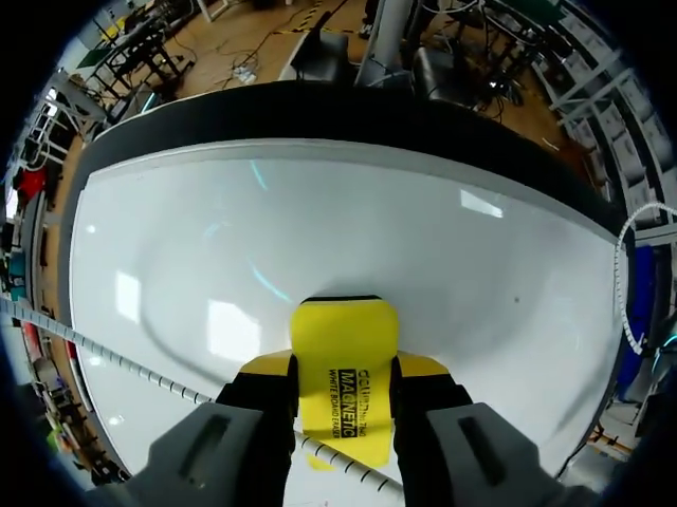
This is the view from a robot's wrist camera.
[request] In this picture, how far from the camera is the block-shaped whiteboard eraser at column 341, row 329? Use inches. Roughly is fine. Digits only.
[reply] 4
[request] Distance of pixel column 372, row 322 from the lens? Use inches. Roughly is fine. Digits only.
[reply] 4
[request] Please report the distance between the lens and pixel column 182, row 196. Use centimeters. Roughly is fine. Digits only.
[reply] 13
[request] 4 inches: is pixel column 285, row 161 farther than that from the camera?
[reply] Yes.
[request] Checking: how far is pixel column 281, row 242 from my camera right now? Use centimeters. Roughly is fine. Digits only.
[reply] 13
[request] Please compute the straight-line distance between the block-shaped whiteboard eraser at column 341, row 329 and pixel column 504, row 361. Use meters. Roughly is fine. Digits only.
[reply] 0.13
